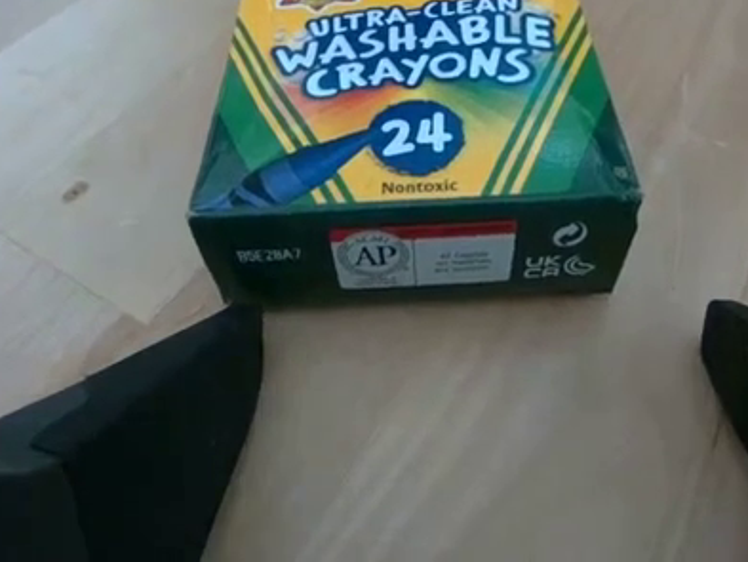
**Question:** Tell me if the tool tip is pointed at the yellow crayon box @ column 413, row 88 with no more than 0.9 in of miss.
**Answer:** No.

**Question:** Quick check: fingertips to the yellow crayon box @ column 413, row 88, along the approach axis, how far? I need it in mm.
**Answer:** 13

